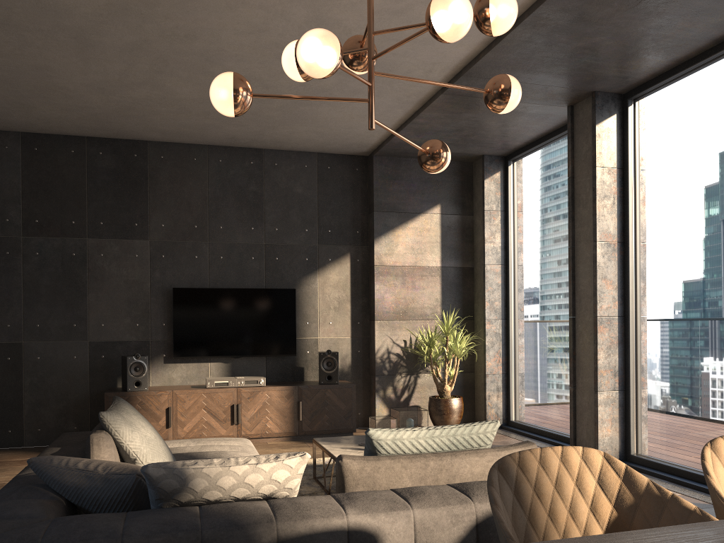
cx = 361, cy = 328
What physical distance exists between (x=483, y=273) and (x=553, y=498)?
5514mm

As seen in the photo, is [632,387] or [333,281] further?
[333,281]

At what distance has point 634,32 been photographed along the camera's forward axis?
4.00 metres

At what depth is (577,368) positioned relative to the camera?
17.4ft

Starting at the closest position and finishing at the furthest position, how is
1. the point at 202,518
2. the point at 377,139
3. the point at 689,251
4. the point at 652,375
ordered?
the point at 202,518 → the point at 689,251 → the point at 652,375 → the point at 377,139

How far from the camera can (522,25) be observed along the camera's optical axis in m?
3.89

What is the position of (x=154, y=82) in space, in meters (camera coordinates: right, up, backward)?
(-1.61, 1.92, -4.86)

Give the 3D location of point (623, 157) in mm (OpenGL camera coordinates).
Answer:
(2120, 1387, -5052)

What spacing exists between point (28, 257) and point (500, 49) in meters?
4.71

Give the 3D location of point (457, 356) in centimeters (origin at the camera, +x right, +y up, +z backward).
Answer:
(100, -29, -649)

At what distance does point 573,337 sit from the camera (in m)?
5.32

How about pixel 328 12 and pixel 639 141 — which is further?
pixel 639 141

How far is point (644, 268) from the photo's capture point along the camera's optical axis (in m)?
4.90

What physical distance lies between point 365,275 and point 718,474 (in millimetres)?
5493

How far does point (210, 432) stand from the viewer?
6026mm

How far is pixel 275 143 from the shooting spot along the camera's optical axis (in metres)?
6.52

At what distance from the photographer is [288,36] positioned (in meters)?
4.11

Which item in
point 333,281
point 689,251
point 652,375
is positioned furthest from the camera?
point 333,281

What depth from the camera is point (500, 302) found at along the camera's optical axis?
6885 mm

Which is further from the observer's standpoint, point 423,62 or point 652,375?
point 652,375

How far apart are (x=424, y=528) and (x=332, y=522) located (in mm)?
291

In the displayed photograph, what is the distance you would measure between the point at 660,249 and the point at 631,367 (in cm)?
96

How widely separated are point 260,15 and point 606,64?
247 cm
